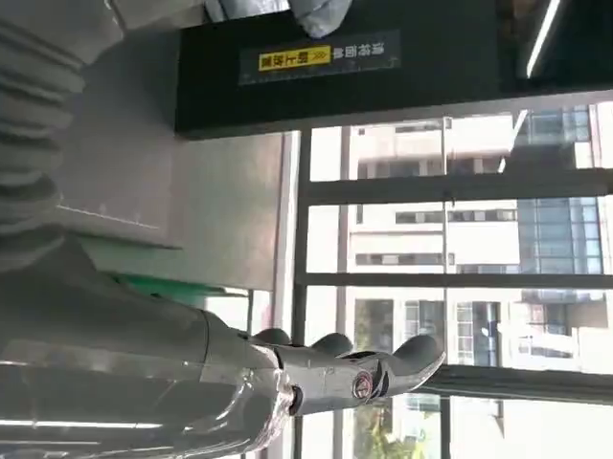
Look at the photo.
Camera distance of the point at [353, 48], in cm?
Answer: 48.4
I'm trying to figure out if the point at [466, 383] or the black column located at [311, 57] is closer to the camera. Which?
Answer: black column located at [311, 57]
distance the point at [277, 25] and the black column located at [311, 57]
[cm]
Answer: 6.7
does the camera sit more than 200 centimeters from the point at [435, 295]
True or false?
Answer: True.
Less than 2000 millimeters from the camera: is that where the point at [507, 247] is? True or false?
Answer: False.
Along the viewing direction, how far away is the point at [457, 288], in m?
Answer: 2.673
